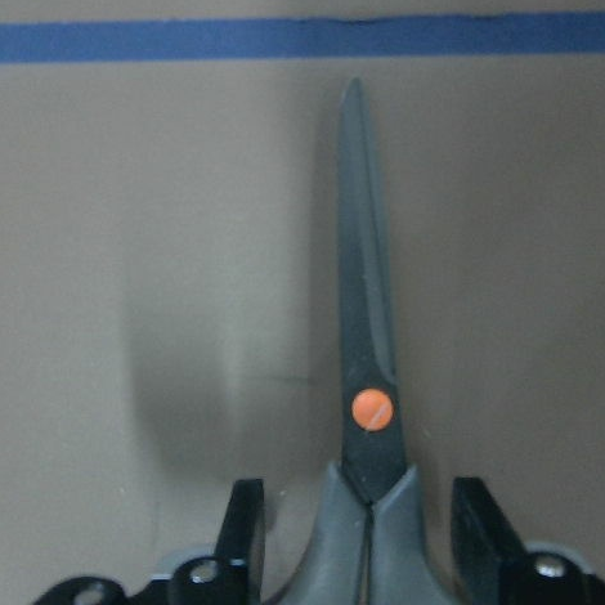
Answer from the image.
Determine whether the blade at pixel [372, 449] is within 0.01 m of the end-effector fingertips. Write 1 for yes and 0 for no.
0
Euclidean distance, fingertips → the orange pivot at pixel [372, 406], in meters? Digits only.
0.033
